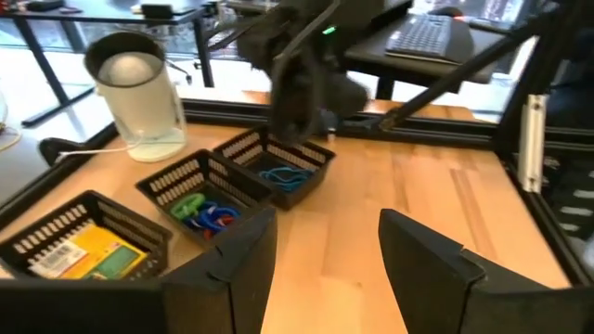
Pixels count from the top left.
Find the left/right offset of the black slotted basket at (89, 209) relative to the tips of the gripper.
28.1 cm to the left

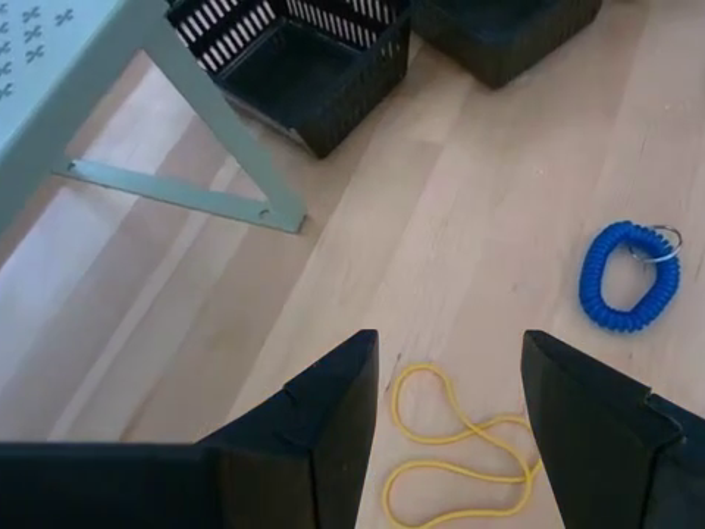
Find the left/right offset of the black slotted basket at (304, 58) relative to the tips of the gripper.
8.5 cm to the left

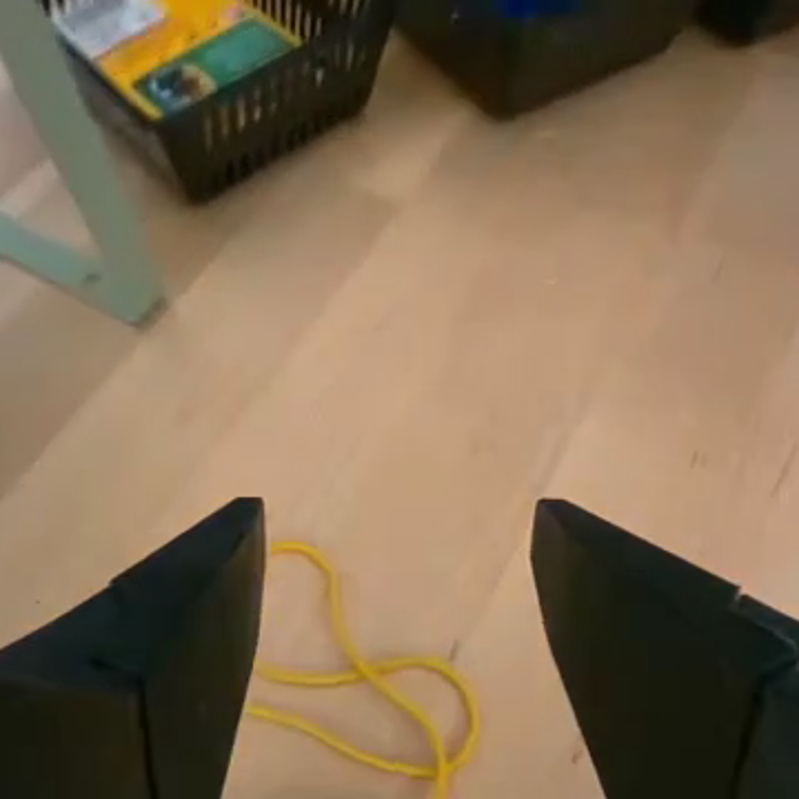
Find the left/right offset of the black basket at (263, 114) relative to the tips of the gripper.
3.5 cm to the left

